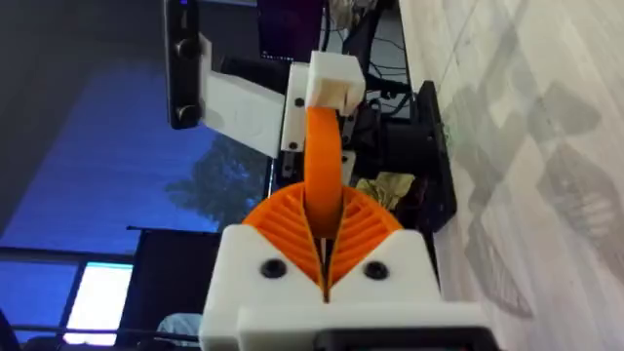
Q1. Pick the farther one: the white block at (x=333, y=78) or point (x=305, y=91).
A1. My answer is point (x=305, y=91).

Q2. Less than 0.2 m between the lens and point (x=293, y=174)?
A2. Nope.

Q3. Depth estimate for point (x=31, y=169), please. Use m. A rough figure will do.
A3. About 2.35 m from the camera.

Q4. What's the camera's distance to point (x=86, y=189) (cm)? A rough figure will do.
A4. That's 233 cm.

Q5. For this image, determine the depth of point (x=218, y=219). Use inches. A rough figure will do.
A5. I'd say 93 in.

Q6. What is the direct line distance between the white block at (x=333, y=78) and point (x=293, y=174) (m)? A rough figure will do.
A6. It's about 0.13 m.

